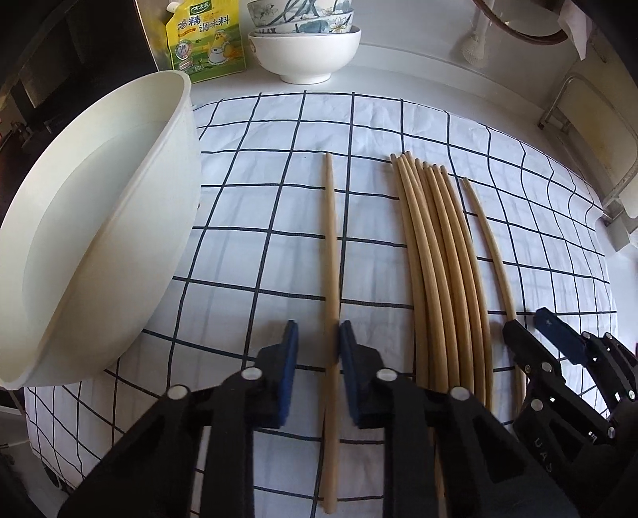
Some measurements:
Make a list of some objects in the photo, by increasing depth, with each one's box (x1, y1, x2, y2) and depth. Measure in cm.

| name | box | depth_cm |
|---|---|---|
| wooden chopstick | [391, 154, 429, 388] | 12.8 |
| wooden chopstick | [321, 153, 340, 514] | 14.4 |
| wooden chopstick | [394, 155, 449, 392] | 14.8 |

